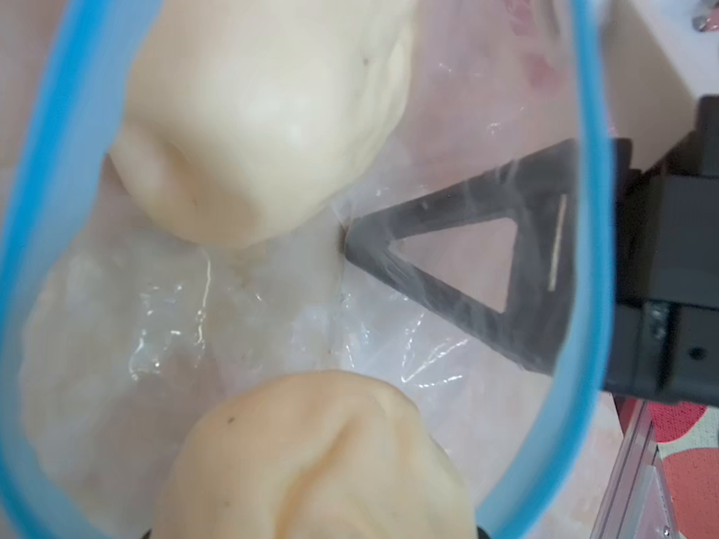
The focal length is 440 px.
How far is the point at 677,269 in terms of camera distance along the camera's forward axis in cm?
10.5

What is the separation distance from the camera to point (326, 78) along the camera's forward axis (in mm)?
77

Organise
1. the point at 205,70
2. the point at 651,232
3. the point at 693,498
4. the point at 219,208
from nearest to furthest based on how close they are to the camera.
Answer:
the point at 205,70
the point at 219,208
the point at 651,232
the point at 693,498

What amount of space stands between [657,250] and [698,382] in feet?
0.091

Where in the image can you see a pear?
(306, 479)

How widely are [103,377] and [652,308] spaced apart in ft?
0.441

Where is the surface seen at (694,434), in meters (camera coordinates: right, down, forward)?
(0.302, 0.144, 0.432)

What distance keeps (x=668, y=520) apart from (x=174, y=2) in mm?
594

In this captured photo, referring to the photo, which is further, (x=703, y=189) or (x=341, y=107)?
(x=703, y=189)

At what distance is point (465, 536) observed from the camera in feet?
0.248

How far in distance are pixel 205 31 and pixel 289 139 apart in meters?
0.019

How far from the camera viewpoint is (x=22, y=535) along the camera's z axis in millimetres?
93

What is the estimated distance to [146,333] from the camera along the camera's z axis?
0.387 ft

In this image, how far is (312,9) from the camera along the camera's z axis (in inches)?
2.88

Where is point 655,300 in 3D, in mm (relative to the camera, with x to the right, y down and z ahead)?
(65, 7, 106)

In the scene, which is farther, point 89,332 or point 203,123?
point 89,332

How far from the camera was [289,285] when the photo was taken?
0.503 feet

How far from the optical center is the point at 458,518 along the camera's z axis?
0.076 meters
